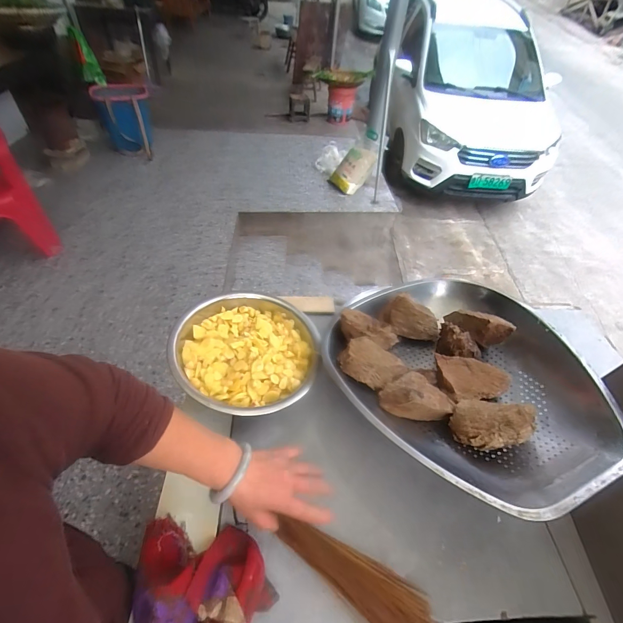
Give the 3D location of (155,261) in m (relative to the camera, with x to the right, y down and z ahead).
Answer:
(-0.947, -0.303, 2.030)

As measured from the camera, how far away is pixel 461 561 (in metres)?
0.504

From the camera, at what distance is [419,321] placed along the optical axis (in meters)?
0.663

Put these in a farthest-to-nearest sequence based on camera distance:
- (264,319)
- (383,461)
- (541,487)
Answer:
(264,319) > (383,461) > (541,487)

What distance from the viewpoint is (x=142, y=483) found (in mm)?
1201

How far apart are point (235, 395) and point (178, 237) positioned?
73.89 inches

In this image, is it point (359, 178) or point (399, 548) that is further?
point (359, 178)

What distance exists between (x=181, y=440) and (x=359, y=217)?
2.546m

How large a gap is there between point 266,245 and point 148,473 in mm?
1776

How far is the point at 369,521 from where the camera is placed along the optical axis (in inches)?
21.58

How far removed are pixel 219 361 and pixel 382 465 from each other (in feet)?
1.152

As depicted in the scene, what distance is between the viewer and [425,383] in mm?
570

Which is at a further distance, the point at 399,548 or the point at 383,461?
the point at 383,461

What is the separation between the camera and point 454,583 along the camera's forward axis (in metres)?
0.485

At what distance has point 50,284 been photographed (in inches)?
71.10

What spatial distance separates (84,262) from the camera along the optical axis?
1.981m

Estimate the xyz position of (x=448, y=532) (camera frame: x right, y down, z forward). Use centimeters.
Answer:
(21.7, 34.9, 52.9)

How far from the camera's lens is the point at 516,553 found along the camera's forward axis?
51.8cm

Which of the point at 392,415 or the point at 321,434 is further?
the point at 321,434

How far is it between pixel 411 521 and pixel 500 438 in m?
0.205

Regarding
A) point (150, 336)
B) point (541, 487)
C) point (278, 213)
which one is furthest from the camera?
point (278, 213)

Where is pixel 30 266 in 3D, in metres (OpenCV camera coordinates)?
(-1.596, -0.253, 1.901)

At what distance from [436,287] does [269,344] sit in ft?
1.266
